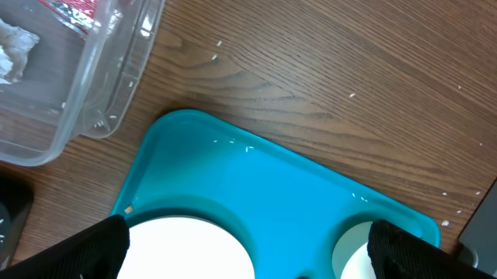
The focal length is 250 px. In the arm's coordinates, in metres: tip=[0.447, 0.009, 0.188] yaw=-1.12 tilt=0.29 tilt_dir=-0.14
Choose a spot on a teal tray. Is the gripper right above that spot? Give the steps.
Teal tray: pixel (213, 173)
Spot straight below the gripper: (220, 134)
Gap right in the picture ~ -0.008 m
Gap up in the picture ~ -0.046 m
Picture right, in the arm's axes = (cos(yaw), sin(yaw)) = (cos(-1.12), sin(-1.12)) = (0.436, -0.900)
Picture up, in the arm's axes = (-sin(yaw), cos(yaw)) = (0.900, 0.436)
Move = gap right * picture right + gap up * picture up = -0.008 * (0.436, -0.900) + (-0.046) * (0.900, 0.436) = (-0.045, -0.013) m
Goal = tip + move = (0.447, 0.009) + (-0.045, -0.013) = (0.402, -0.004) m
Distance to move = sqrt((-0.045)**2 + (-0.013)**2) = 0.047 m
Lined up (within 0.02 m)? 0.047 >= 0.02, so no
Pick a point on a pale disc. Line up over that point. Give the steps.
Pale disc: pixel (183, 248)
Spot straight below the gripper: (220, 134)
Gap right in the picture ~ -0.044 m
Gap up in the picture ~ -0.133 m
Picture right, in the arm's axes = (cos(yaw), sin(yaw)) = (cos(-1.12), sin(-1.12)) = (0.436, -0.900)
Picture up, in the arm's axes = (-sin(yaw), cos(yaw)) = (0.900, 0.436)
Move = gap right * picture right + gap up * picture up = -0.044 * (0.436, -0.900) + (-0.133) * (0.900, 0.436) = (-0.139, -0.018) m
Goal = tip + move = (0.447, 0.009) + (-0.139, -0.018) = (0.308, -0.009) m
Distance to move = sqrt((-0.139)**2 + (-0.018)**2) = 0.140 m
Already lined up (within 0.02 m)? 0.140 >= 0.02, so no
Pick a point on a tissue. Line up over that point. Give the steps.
Tissue: pixel (18, 39)
Spot straight below the gripper: (220, 134)
Gap right in the picture ~ -0.177 m
Gap up in the picture ~ 0.091 m
Picture right, in the arm's axes = (cos(yaw), sin(yaw)) = (cos(-1.12), sin(-1.12)) = (0.436, -0.900)
Picture up, in the arm's axes = (-sin(yaw), cos(yaw)) = (0.900, 0.436)
Move = gap right * picture right + gap up * picture up = -0.177 * (0.436, -0.900) + 0.091 * (0.900, 0.436) = (0.005, 0.199) m
Goal = tip + move = (0.447, 0.009) + (0.005, 0.199) = (0.452, 0.208) m
Distance to move = sqrt(0.005**2 + 0.199**2) = 0.199 m
Already lined up (within 0.02 m)? 0.199 >= 0.02, so no
